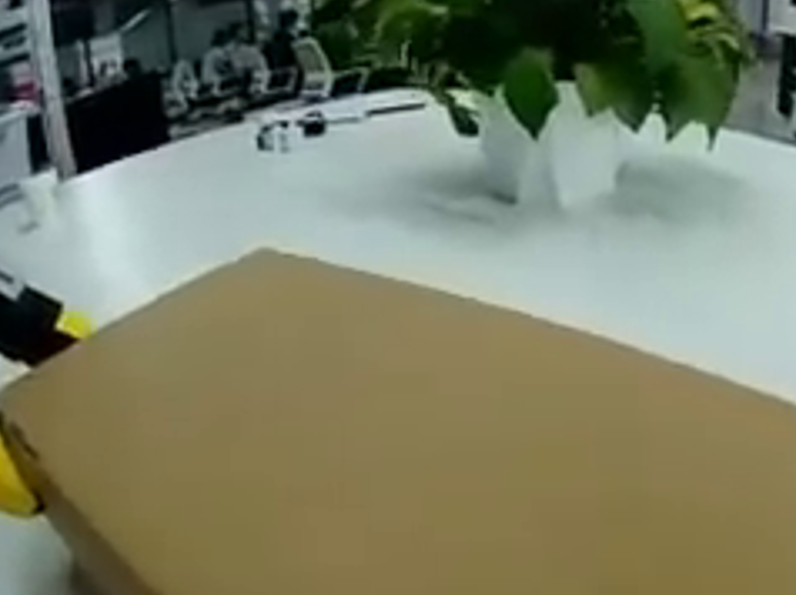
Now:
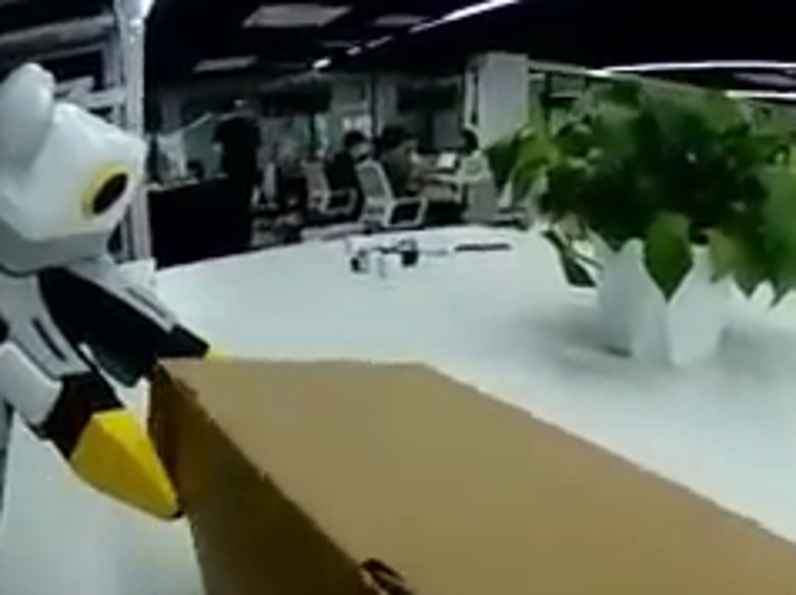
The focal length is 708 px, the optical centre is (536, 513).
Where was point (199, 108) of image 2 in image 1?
[133, 7]
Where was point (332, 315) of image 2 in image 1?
[235, 194]
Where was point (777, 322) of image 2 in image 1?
[684, 159]
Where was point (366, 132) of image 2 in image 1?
[302, 10]
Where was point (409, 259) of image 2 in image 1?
[314, 129]
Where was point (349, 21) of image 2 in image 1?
out of view
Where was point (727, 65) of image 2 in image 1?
out of view
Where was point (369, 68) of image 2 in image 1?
out of view
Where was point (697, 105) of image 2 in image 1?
out of view
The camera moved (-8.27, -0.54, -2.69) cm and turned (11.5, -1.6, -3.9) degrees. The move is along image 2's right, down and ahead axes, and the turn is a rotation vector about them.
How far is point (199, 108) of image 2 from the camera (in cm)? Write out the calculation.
Same point in image 1: (133, 7)
Lens distortion: too large to triangulate
Depth by eye ≈ 533.0 cm
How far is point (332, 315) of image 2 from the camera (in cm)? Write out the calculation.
Same point in image 1: (235, 194)
Lens distortion: too large to triangulate
Depth by eye ≈ 89.4 cm
